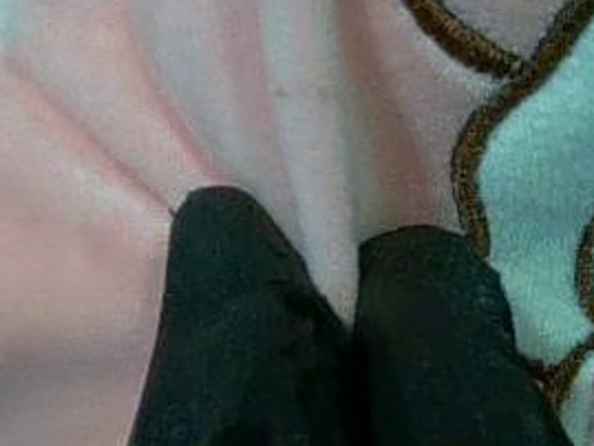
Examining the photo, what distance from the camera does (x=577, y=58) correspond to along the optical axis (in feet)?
0.273

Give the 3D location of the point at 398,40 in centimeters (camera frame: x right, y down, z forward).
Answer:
(1.0, -1.8, 8.6)

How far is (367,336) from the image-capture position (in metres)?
0.080

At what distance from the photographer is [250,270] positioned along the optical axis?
0.268ft

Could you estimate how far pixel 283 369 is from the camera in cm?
6.8

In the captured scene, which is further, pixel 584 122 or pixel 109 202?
pixel 109 202

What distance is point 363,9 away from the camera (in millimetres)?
85

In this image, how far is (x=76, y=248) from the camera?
0.362 ft

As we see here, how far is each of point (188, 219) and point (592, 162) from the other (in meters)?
0.041

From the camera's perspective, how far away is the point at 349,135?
0.290ft

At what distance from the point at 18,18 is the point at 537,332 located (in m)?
0.076

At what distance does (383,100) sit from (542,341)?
0.105 feet

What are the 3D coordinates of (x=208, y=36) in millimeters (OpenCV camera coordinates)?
(-10, -20, 95)

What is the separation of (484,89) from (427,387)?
0.105ft

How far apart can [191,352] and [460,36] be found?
0.039 metres

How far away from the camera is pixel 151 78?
4.10 inches

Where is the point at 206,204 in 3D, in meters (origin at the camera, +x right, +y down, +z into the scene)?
(-0.010, -0.002, 0.095)

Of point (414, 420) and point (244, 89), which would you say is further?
point (244, 89)

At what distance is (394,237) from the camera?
3.54 inches

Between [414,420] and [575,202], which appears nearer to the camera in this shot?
[414,420]

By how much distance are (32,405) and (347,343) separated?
5.4cm
